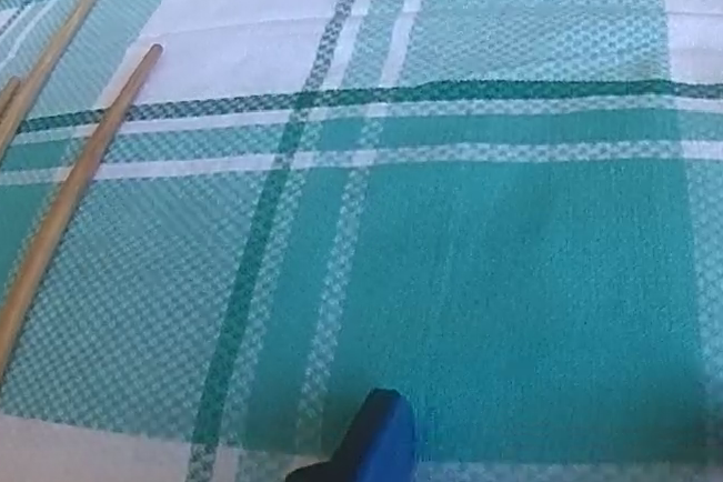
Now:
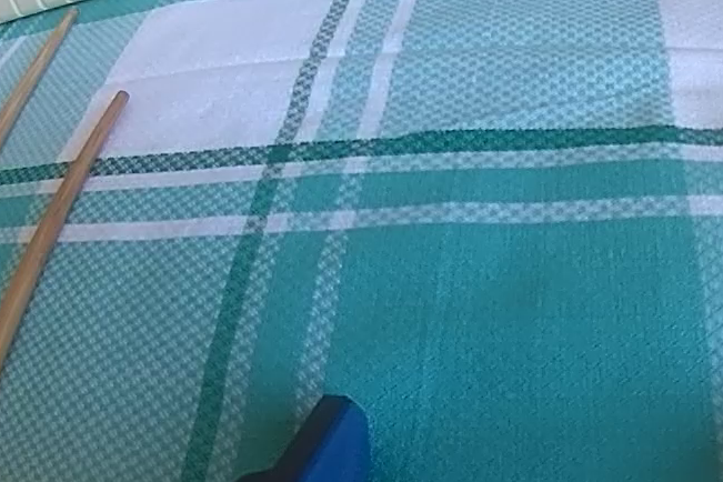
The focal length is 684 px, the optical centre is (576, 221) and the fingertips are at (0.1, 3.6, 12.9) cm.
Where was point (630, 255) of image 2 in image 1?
[626, 190]
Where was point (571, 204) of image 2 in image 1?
[573, 146]
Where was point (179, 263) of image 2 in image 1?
[210, 196]
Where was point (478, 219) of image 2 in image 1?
[488, 157]
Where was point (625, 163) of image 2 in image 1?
[624, 112]
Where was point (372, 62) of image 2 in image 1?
[393, 20]
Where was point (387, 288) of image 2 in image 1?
[404, 217]
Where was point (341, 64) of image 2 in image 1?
[364, 22]
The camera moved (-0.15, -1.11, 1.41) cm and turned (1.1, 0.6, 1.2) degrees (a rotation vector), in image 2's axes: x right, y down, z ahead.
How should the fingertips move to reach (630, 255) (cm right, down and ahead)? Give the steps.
Same point in image 1: (626, 190)
Lens distortion: small
Without the rotation = (626, 190) rotated by (-1.1, -0.6, -1.2) degrees = (618, 202)
Shift in y = 202 − 255 = -53 px
Pixels from centre = 202 − 221 = -19 px
Depth = (focal length × move down − pixels from centre × move ahead) / shift = (684 × (-1.11) − (-19) × 1.41) / (-53) = (-759.24 − (-26.79)) / (-53) = -732.45 / (-53) = 13.8 cm
Right of the camera = (x − centre x) × depth / focal length = (630 − 576) × 13.8 / 684 = 1.1 cm
Down from the camera = (y − centre y) × depth / focal length = (255 − 221) × 13.8 / 684 = 0.7 cm
Offset = (right, down, depth) − fingertips = (1.1, 0.7, 13.8) − (0.1, 3.6, 12.9) = (1.0, -2.9, 0.9) cm
Between the fingers? no
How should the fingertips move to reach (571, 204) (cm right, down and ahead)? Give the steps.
Same point in image 1: (573, 146)
Lens distortion: small
Without the rotation = (573, 146) rotated by (-1.1, -0.6, -1.2) degrees = (564, 159)
Shift in y = 159 − 204 = -45 px
Pixels from centre = 159 − 221 = -62 px
Depth = (focal length × move down − pixels from centre × move ahead) / shift = (684 × (-1.11) − (-62) × 1.41) / (-45) = (-759.24 − (-87.42)) / (-45) = -671.82 / (-45) = 14.9 cm
Right of the camera = (x − centre x) × depth / focal length = (571 − 576) × 14.9 / 684 = -0.1 cm
Down from the camera = (y − centre y) × depth / focal length = (204 − 221) × 14.9 / 684 = -0.4 cm
Offset = (right, down, depth) − fingertips = (-0.1, -0.4, 14.9) − (0.1, 3.6, 12.9) = (-0.2, -4.0, 2.0) cm
Between the fingers? no
